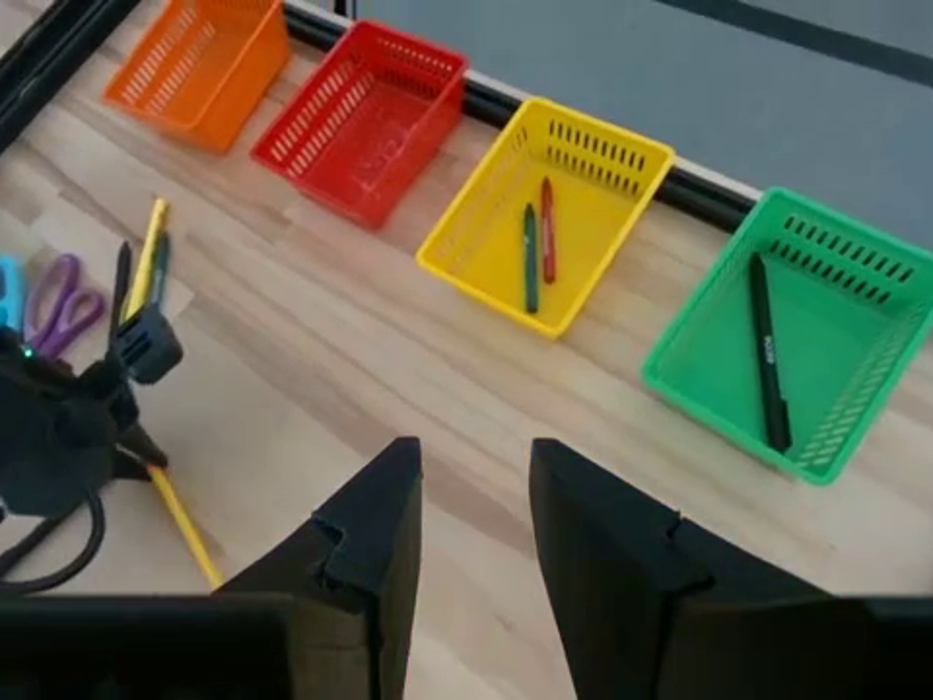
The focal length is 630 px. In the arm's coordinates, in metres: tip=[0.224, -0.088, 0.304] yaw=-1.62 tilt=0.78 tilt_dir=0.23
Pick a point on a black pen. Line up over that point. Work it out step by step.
Black pen: at (766, 360)
Spot straight below the gripper: (571, 567)
Offset right in the image ~ 0.133 m
Offset up in the image ~ 0.124 m
Image right, in the arm's axes = (cos(yaw), sin(yaw)) = (cos(-1.62), sin(-1.62)) = (-0.049, -0.999)
Image up, in the arm's axes = (-sin(yaw), cos(yaw)) = (0.999, -0.049)
Move = offset right * image right + offset up * image up = 0.133 * (-0.049, -0.999) + 0.124 * (0.999, -0.049) = (0.117, -0.139) m
New position = tip + move = (0.224, -0.088) + (0.117, -0.139) = (0.341, -0.227) m
Length of the move = sqrt(0.117**2 + (-0.139)**2) = 0.182 m
Lined up already (within 0.02 m)? 0.182 >= 0.02, so no
